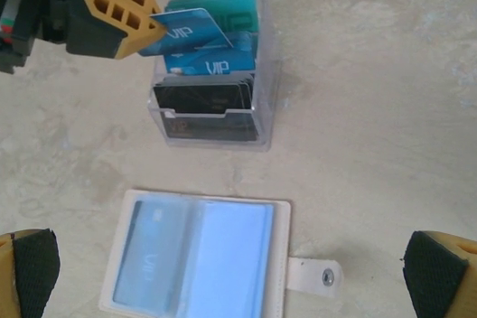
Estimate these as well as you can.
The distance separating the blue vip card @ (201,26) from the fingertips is 206 mm.
